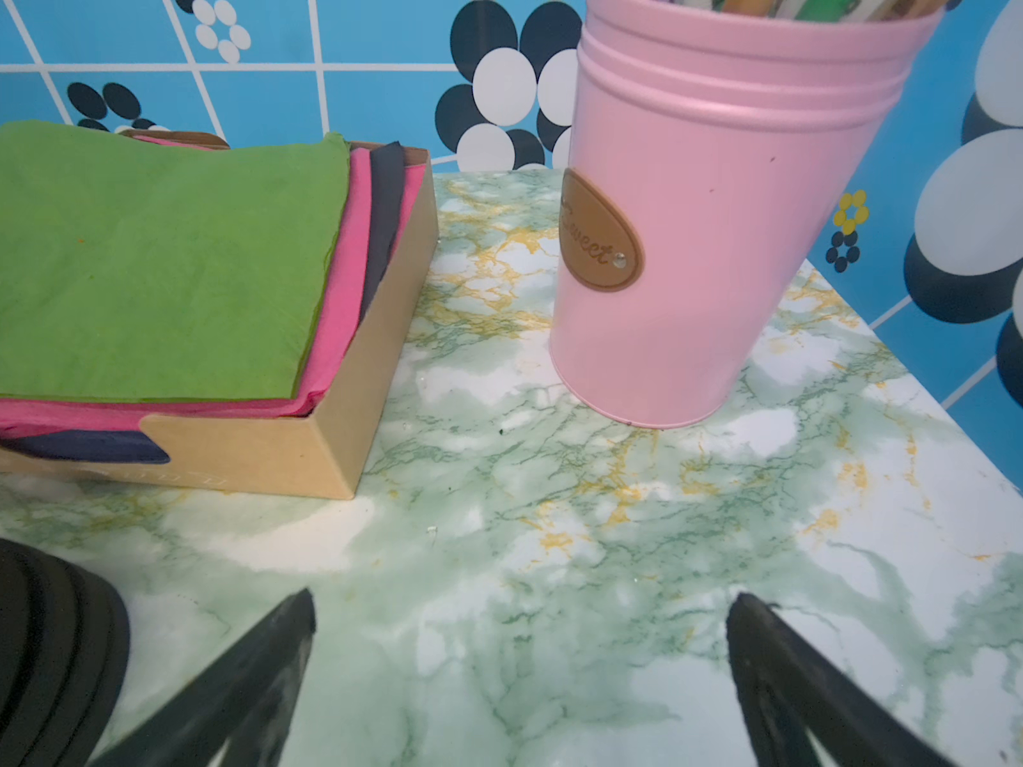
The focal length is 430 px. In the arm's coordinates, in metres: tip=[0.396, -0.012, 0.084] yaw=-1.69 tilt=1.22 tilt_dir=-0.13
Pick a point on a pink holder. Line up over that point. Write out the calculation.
Pink holder: pixel (729, 113)
Where the gripper would land: (505, 682)
Gap right in the image ≈ 0.055 m
Gap up in the image ≈ 0.099 m
Image right, in the arm's axes = (cos(yaw), sin(yaw)) = (cos(-1.69), sin(-1.69)) = (-0.119, -0.993)
Image up, in the arm's axes = (-sin(yaw), cos(yaw)) = (0.993, -0.119)
Move = gap right * image right + gap up * image up = 0.055 * (-0.119, -0.993) + 0.099 * (0.993, -0.119) = (0.092, -0.066) m
New position = tip + move = (0.396, -0.012) + (0.092, -0.066) = (0.488, -0.078) m
Length of the move = sqrt(0.092^2 + (-0.066)^2) = 0.113 m
Lined up already (within 0.02 m)? 0.113 >= 0.02, so no
